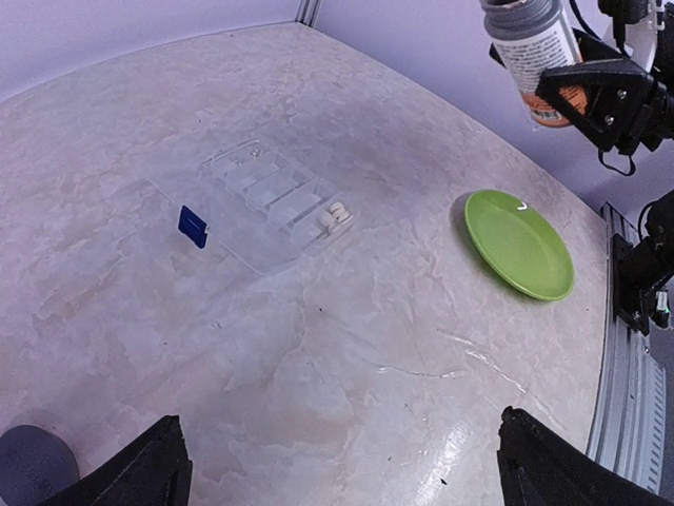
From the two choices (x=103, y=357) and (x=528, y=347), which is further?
(x=528, y=347)

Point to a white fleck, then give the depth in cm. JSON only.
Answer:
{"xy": [523, 207], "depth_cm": 41.2}

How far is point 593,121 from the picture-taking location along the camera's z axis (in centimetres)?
20.0

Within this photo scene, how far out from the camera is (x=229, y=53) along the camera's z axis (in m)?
0.485

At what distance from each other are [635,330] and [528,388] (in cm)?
24.1

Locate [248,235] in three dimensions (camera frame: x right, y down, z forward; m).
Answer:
(-0.070, -0.014, 0.283)

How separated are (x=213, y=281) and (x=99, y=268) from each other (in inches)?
3.33

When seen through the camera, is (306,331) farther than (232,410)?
Yes

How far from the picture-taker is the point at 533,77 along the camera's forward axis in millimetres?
187

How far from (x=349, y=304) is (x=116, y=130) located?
0.285 meters

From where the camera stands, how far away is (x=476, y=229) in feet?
1.201

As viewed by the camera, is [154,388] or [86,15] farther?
[86,15]

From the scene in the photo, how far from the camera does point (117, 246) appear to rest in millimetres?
240

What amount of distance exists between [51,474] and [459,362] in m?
0.277

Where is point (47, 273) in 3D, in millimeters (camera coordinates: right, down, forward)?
(-204, 14, 207)

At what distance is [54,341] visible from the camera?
182 millimetres

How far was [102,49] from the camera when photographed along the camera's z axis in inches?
16.08

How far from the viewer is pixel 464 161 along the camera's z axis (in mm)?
468
